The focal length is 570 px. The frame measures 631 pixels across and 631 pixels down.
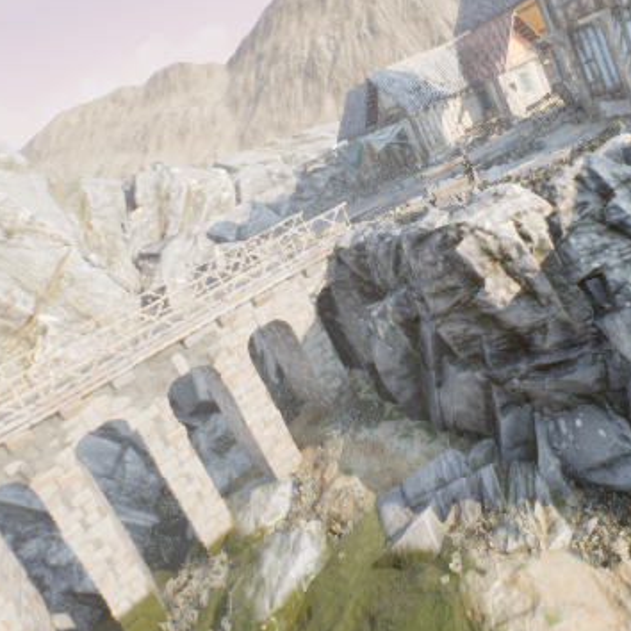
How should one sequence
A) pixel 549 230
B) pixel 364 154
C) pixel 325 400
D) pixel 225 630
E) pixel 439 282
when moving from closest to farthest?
pixel 549 230
pixel 439 282
pixel 225 630
pixel 325 400
pixel 364 154

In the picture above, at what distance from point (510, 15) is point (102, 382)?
28502 millimetres

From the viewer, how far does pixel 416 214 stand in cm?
1967

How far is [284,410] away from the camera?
27.0 metres

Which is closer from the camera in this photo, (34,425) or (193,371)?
(34,425)

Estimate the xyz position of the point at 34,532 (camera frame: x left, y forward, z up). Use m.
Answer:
(10.26, 25.23, -7.81)

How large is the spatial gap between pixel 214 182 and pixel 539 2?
86.8 feet

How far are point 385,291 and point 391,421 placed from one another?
15.8 feet

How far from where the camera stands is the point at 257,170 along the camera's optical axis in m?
45.6

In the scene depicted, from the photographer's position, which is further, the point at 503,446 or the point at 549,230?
the point at 503,446

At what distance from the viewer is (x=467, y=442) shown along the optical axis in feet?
61.7

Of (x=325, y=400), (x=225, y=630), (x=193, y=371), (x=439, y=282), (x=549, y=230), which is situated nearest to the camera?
(x=549, y=230)

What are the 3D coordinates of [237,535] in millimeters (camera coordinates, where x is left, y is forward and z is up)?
(2379, 21430, -7178)

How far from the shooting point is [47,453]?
1940cm

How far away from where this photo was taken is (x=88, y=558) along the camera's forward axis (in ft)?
66.1

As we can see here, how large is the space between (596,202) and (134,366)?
15096 mm

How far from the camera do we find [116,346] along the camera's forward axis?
23.1m

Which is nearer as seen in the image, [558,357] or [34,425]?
[558,357]

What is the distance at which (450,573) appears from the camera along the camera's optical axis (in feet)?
48.9

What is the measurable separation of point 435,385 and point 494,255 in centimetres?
561

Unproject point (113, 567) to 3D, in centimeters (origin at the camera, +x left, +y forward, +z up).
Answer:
(599, 2046, -752)

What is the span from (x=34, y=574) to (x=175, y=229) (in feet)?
70.3

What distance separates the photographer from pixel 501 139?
95.4 ft
